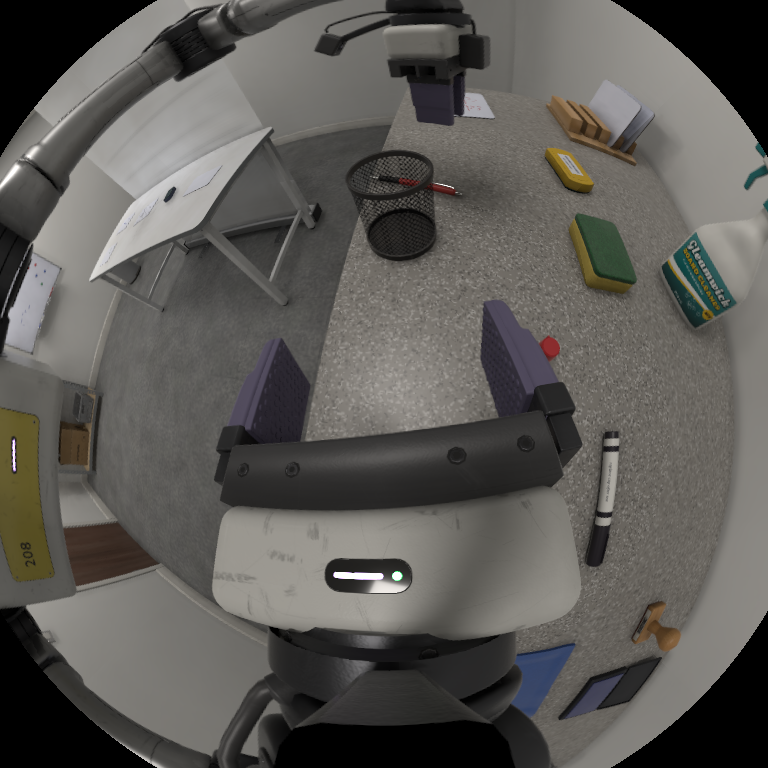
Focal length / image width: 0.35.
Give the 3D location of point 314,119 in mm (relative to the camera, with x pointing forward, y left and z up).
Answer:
(1645, 676, 2574)

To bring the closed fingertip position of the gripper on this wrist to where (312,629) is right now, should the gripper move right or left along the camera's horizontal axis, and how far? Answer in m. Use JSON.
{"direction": "left", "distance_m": 0.017}

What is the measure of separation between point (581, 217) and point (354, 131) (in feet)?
8.930

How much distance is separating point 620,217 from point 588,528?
0.431m

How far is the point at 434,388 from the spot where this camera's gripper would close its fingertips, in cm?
12.4

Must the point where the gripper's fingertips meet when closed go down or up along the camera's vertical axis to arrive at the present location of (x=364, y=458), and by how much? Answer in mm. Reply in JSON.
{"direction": "down", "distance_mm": 37}

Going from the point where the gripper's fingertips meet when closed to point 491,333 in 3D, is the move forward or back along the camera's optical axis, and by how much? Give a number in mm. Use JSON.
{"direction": "back", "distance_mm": 26}

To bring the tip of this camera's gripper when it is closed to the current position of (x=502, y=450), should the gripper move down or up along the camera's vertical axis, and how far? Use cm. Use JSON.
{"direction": "down", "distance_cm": 3.4}

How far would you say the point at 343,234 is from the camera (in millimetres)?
1425

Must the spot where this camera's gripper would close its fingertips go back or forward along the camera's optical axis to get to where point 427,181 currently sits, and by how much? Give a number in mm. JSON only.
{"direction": "forward", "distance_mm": 51}

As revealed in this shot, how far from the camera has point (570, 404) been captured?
0.067 meters

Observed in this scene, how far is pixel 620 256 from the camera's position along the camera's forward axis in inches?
7.84

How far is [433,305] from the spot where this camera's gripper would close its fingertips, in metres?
0.151

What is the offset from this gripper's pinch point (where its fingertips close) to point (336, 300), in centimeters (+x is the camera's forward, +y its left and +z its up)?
(15.0, 5.3, 7.3)

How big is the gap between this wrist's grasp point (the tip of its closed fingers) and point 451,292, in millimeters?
164

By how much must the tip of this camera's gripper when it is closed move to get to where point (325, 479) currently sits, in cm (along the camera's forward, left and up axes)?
(-6.6, 1.6, -4.2)

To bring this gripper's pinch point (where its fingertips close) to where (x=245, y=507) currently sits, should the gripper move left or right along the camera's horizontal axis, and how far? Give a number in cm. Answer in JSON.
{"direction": "left", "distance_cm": 4.1}

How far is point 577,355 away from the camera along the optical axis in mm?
222

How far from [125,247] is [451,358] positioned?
67.53 inches

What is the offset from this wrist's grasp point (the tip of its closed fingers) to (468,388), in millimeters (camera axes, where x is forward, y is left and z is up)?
(107, -76, -22)
